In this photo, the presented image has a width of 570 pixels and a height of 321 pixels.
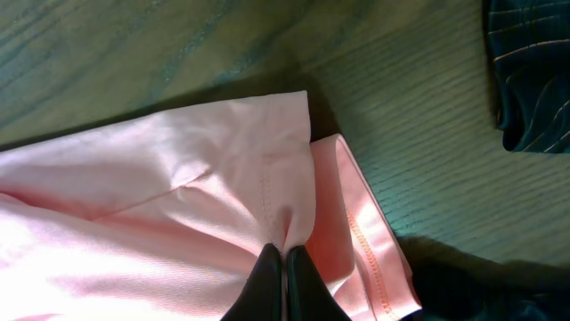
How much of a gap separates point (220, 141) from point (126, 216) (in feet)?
0.25

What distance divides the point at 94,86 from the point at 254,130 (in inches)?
3.66

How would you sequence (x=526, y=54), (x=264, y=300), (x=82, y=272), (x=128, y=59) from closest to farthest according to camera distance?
(x=264, y=300) → (x=526, y=54) → (x=128, y=59) → (x=82, y=272)

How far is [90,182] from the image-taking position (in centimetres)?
17.1

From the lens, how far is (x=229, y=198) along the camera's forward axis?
0.512ft

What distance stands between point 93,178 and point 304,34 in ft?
0.48

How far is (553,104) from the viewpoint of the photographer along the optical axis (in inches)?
4.66

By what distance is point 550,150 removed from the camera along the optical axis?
0.13 m

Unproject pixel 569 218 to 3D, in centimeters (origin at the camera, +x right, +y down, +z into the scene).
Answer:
(15.3, 3.2, 15.3)

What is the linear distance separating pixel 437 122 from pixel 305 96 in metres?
0.07

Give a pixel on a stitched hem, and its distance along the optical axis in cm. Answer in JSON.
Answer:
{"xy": [369, 254], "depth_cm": 16.4}

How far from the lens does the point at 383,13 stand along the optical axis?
133mm

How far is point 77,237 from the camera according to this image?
0.17 m

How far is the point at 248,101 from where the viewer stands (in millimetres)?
146

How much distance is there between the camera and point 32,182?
0.570 ft

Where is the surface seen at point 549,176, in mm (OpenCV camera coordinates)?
(138, 9, 147)

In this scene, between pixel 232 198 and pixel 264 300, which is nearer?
pixel 264 300

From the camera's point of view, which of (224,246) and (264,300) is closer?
(264,300)
